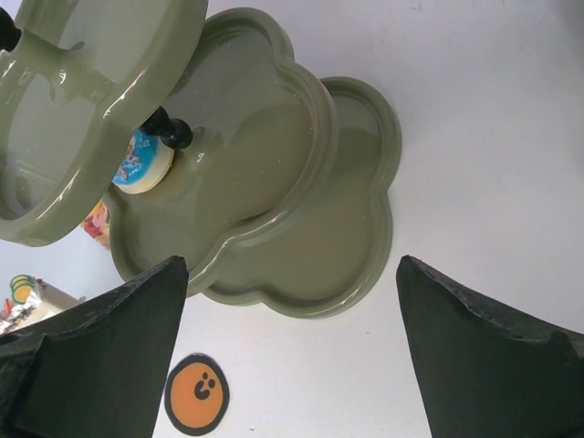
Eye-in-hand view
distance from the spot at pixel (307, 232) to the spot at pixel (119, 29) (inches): 10
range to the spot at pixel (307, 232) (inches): 16
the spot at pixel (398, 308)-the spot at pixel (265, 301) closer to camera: spot at pixel (398, 308)
